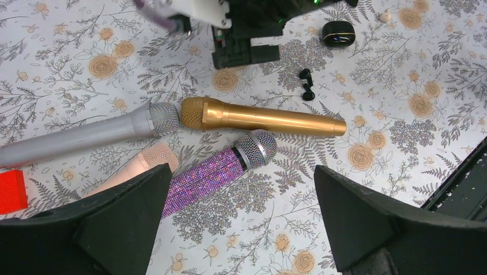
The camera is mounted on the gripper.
1. Which way should I push the red block at (12,185) to get it farther from the gold microphone at (208,114): right or left, from the camera's view? Return JSON.
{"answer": "left"}
2. If a person described the red block at (12,185) as being to the left of the gold microphone at (208,114) here, did they make an error? Return JSON.
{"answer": "no"}
